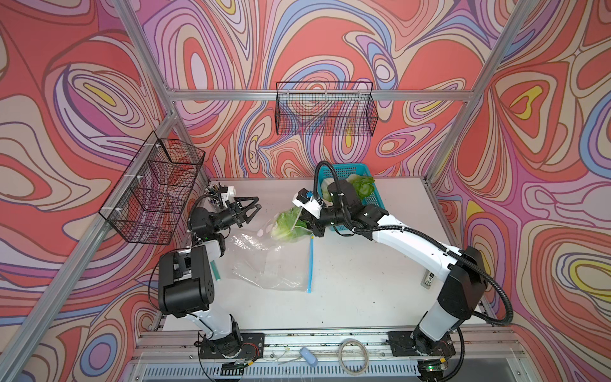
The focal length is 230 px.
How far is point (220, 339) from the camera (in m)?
0.634
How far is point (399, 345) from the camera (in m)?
0.740
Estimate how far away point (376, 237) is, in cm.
56.4
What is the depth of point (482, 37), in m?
0.788
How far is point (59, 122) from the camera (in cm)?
52.6
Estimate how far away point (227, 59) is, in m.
0.838
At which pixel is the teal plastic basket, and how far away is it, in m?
(375, 199), 1.031 m
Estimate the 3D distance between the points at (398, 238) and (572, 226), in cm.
46.6
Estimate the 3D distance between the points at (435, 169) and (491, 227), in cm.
43.5
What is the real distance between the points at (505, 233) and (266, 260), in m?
0.845
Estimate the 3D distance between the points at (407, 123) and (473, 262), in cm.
73.7
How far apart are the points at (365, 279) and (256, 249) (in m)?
0.448
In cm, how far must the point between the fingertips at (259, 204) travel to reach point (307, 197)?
23.6
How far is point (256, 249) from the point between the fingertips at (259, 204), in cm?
24.2
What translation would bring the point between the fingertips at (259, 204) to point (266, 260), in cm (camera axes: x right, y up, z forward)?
0.4, -22.4, 11.8
